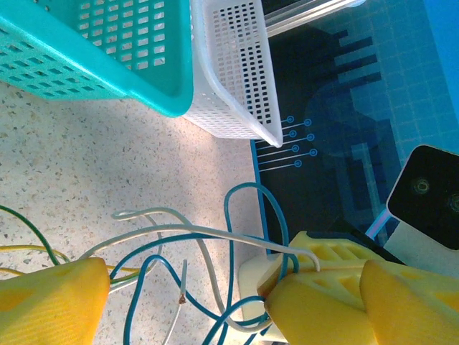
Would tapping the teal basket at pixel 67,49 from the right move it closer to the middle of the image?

no

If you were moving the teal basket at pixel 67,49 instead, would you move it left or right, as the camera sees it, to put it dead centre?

right

